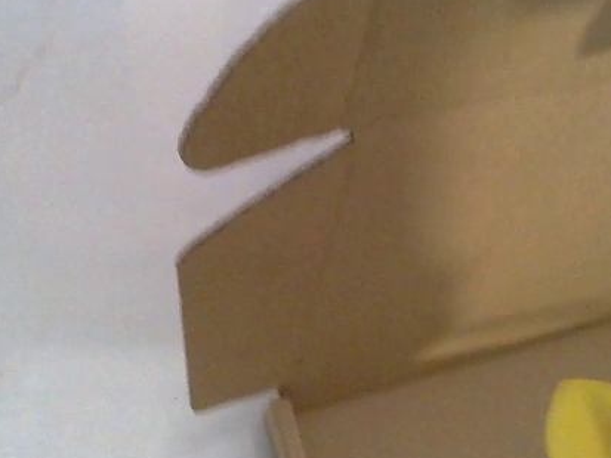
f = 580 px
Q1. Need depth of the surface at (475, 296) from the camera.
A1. 260 millimeters

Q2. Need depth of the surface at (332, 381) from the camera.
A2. 290 millimeters

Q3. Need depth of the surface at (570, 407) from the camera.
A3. 93 millimeters

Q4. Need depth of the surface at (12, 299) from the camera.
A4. 312 millimeters

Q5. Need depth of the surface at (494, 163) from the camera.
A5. 183 millimeters

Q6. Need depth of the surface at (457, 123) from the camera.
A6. 162 millimeters

